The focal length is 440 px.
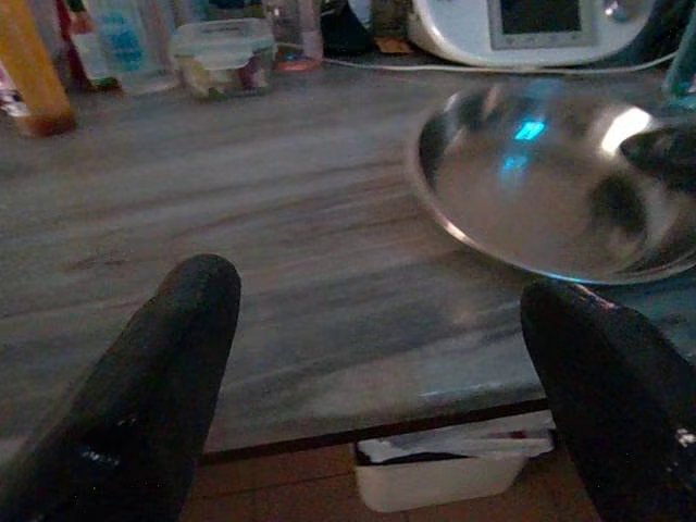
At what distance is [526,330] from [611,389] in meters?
0.033

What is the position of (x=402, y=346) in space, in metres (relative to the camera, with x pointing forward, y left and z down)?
(0.188, -0.022, 0.037)

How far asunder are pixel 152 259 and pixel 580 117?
0.956 feet

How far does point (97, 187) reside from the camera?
12.76 inches

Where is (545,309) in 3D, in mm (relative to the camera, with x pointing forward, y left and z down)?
(93, -40, 11)

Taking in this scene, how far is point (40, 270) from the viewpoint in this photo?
247mm

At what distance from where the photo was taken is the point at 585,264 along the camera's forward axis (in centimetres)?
22.3

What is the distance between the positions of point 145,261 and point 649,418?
0.244 metres

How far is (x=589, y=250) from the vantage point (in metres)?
0.233

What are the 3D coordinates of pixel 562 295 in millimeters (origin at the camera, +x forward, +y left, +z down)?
(88, -42, 7)

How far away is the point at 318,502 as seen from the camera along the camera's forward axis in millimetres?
819

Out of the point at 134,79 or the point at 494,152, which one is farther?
the point at 134,79

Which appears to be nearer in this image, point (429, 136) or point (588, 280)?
point (588, 280)

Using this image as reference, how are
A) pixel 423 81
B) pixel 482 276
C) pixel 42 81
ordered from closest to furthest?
pixel 482 276
pixel 42 81
pixel 423 81

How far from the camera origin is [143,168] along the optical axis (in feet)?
1.132

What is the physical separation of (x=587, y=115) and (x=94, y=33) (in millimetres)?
501

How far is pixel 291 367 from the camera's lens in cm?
18.3

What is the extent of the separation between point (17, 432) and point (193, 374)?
0.483 feet

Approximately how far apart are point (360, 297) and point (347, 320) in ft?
0.053

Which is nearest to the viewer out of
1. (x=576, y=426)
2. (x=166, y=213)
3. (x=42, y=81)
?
(x=576, y=426)

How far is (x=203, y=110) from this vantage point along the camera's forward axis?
1.453 feet

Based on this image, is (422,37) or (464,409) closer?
(464,409)

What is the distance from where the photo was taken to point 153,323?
72mm
